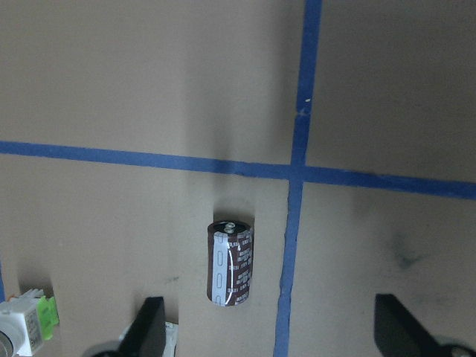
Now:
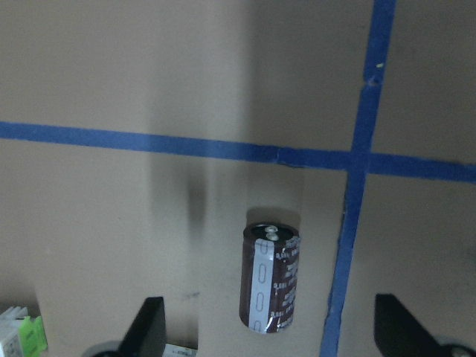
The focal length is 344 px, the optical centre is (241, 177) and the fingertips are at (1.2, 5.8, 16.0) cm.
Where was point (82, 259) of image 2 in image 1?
[87, 250]
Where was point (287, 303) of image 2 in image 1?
[241, 282]
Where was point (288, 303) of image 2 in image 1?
[242, 282]
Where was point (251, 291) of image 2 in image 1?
[212, 273]
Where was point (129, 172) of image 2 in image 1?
[122, 181]
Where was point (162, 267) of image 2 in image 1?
[149, 256]
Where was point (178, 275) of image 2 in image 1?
[161, 263]
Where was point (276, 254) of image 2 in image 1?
[229, 243]
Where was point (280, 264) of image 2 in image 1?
[233, 251]
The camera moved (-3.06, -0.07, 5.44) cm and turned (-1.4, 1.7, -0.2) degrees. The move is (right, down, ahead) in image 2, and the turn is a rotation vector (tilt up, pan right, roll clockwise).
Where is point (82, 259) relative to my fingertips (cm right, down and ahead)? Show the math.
Same point in image 1: (87, 250)
Lens distortion: small
With the camera's turn undone = (87, 250) rotated by (1.4, -1.7, 0.2) degrees = (75, 242)
Parallax in y = 242 − 259 = -17 px
Pixels from centre = 242 − 177 = 65 px
Depth = (focal length × move down − pixels from centre × move ahead) ÷ parallax = (344 × (-0.07) − 65 × 5.44) ÷ (-17) = (-24.08 − 353.6) ÷ (-17) = -377.68 ÷ (-17) = 22.2 cm
Right of the camera = (x − centre x) × depth ÷ focal length = (82 − 241) × 22.2 ÷ 344 = -10.3 cm
Down from the camera = (y − centre y) × depth ÷ focal length = (259 − 177) × 22.2 ÷ 344 = 5.3 cm
From the fingertips = (right, down, depth) − fingertips = (-10.3, 5.3, 22.2) − (1.2, 5.8, 16.0) = (-11.5, -0.5, 6.2) cm
Between the fingers? no
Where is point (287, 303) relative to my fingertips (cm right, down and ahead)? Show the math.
Same point in image 1: (241, 282)
Lens distortion: small
With the camera's turn undone = (241, 282) rotated by (1.4, -1.7, 0.2) degrees = (230, 273)
Parallax in x = 230 − 287 = -57 px
Pixels from centre = 230 − 241 = -11 px
Depth = (focal length × move right − pixels from centre × move ahead) ÷ parallax = (344 × (-3.06) − (-11) × 5.44) ÷ (-57) = (-1052.64 − (-59.84)) ÷ (-57) = -992.8 ÷ (-57) = 17.4 cm
Right of the camera = (x − centre x) × depth ÷ focal length = (287 − 241) × 17.4 ÷ 344 = 2.3 cm
Down from the camera = (y − centre y) × depth ÷ focal length = (303 − 177) × 17.4 ÷ 344 = 6.4 cm
From the fingertips = (right, down, depth) − fingertips = (2.3, 6.4, 17.4) − (1.2, 5.8, 16.0) = (1.1, 0.6, 1.4) cm
Between the fingers? maybe
